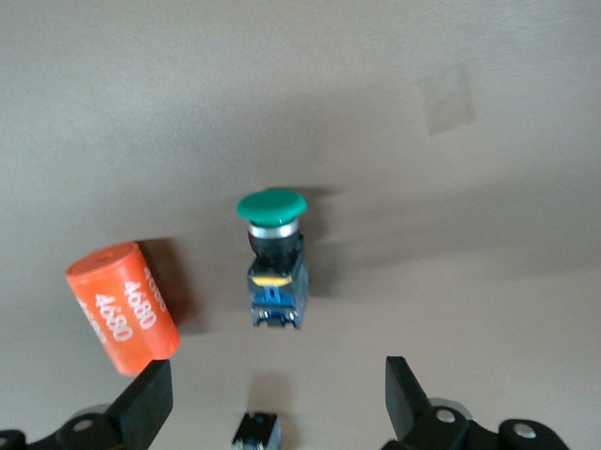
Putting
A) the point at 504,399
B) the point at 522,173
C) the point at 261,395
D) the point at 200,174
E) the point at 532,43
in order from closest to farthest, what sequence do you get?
the point at 532,43
the point at 522,173
the point at 200,174
the point at 504,399
the point at 261,395

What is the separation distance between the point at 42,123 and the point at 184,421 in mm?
263

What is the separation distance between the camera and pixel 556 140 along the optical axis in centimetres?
18.0

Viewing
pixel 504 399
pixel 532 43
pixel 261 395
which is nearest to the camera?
pixel 532 43

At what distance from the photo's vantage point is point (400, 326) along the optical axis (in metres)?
0.241

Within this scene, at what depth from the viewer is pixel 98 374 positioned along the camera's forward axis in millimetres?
317

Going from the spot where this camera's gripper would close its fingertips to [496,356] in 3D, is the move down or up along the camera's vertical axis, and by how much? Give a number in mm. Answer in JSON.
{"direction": "down", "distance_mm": 22}

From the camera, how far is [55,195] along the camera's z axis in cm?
24.8

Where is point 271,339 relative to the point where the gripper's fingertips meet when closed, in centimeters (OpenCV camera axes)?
(-1.3, 1.9, 10.2)

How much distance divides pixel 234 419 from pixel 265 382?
57 millimetres

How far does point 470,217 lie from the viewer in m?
0.203

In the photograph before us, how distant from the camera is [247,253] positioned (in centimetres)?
24.1

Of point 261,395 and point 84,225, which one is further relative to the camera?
point 261,395

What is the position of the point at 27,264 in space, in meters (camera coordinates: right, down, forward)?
(-0.214, 0.028, 0.279)

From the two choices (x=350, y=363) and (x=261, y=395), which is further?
(x=261, y=395)

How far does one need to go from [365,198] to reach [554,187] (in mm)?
98

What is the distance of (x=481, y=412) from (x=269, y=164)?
22.8 centimetres

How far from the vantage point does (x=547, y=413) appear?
24.8cm

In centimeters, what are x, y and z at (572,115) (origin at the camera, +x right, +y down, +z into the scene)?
(13.0, -5.5, 17.4)

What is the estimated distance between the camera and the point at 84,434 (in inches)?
3.88

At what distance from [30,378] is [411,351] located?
344 millimetres

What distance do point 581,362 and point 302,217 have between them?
19.8cm

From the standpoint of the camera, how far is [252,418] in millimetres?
299

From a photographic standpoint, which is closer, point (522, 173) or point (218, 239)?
point (522, 173)

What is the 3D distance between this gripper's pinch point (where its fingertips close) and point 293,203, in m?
0.083

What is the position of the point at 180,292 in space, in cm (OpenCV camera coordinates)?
(-8.9, 4.7, 26.5)

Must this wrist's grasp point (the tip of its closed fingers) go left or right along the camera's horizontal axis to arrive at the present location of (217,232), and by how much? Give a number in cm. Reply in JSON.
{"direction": "left", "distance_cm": 4.6}
